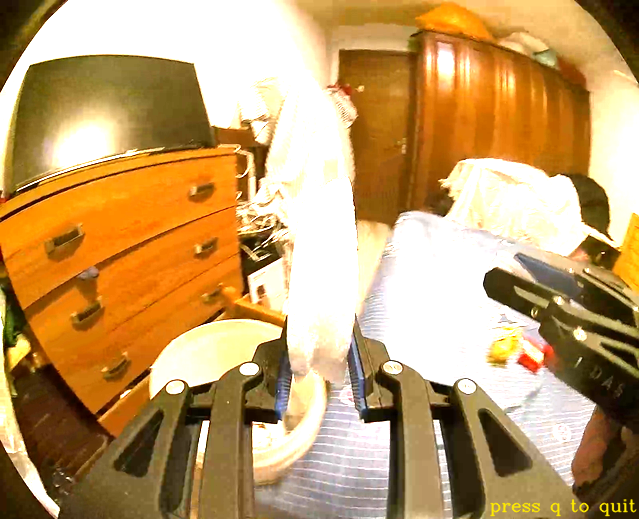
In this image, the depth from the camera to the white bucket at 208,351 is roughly 0.364 m.
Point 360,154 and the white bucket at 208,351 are 2.553 m apart.
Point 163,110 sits 0.623 m from the camera.
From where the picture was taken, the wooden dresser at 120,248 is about 0.426 m away.
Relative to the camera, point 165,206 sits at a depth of 0.529 m.
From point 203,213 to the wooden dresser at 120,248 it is 0.293 m.
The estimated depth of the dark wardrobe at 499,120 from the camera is 1.393 m.
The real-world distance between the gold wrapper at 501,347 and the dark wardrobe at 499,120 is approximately 2.119 m.
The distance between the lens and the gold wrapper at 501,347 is 0.342 m.
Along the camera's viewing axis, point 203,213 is 0.670 m out.
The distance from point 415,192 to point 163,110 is 1.937 m.
